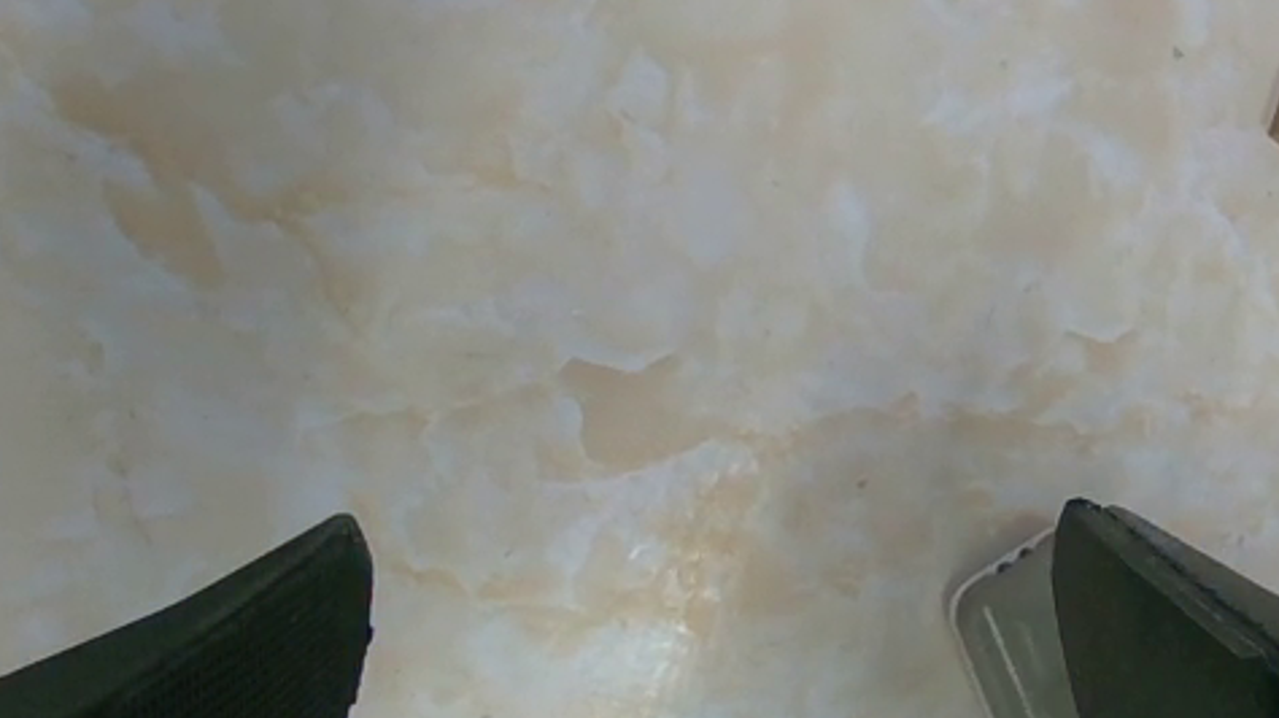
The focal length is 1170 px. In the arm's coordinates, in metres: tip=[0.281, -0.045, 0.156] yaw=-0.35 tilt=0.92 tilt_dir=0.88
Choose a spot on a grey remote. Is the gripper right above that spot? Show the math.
Grey remote: at (1002, 651)
Going straight down, the gripper lands at: (493, 452)
Error right in the picture ≈ 0.141 m
Error up in the picture ≈ -0.060 m
Picture right, in the arm's axes = (cos(yaw), sin(yaw)) = (cos(-0.35), sin(-0.35)) = (0.939, -0.343)
Picture up, in the arm's axes = (-sin(yaw), cos(yaw)) = (0.343, 0.939)
Move = error right * picture right + error up * picture up = 0.141 * (0.939, -0.343) + (-0.060) * (0.343, 0.939) = (0.112, -0.105) m
Goal = tip + move = (0.281, -0.045) + (0.112, -0.105) = (0.393, -0.150) m
Distance to move = sqrt(0.112^2 + (-0.105)^2) = 0.154 m
Lined up (within 0.02 m)? 0.154 >= 0.02, so no
